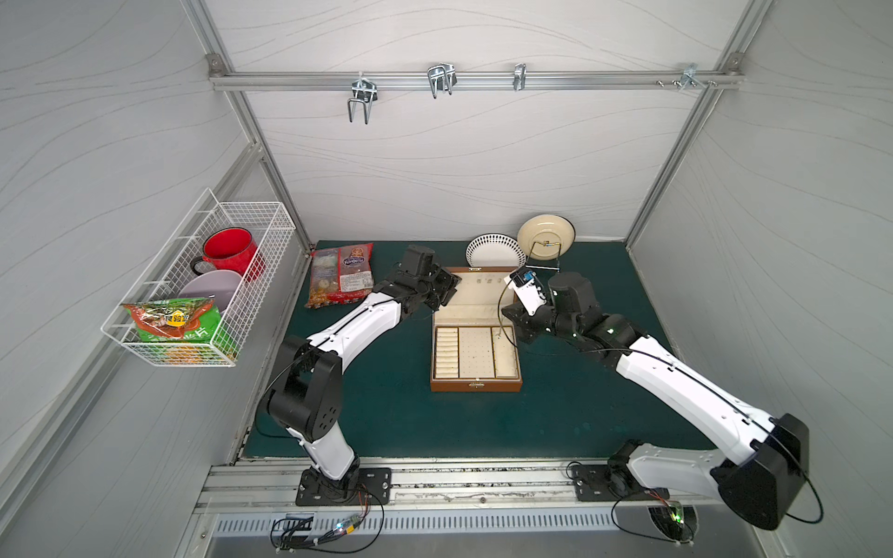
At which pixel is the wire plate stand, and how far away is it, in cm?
(526, 264), 113.6 cm
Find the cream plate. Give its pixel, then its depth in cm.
(543, 237), 105.5 cm
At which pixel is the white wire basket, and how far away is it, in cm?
(198, 303), 55.8 cm
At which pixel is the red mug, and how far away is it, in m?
(229, 248), 0.663 m
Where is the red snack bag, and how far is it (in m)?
(343, 274), 1.094 m
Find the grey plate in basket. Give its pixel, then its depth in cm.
(222, 285), 65.2 cm
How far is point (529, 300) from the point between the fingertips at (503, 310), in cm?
11.0
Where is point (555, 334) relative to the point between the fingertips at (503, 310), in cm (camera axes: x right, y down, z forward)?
8.3, 3.4, -11.5
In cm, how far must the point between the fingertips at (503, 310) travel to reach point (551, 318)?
14.7
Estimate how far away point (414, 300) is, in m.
0.671
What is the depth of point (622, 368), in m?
0.524
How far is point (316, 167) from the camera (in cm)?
102.1
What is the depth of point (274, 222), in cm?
72.9
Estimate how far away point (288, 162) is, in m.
1.008
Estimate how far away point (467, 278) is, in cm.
89.4
